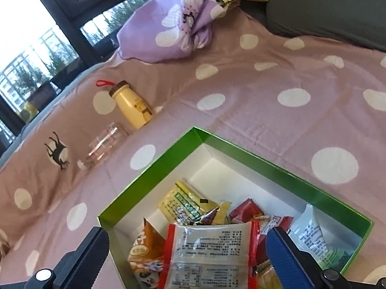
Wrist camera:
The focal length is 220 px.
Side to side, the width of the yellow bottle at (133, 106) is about 68 mm.
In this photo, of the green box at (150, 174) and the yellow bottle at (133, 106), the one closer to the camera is the green box.
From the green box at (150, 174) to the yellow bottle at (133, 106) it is 310 mm.
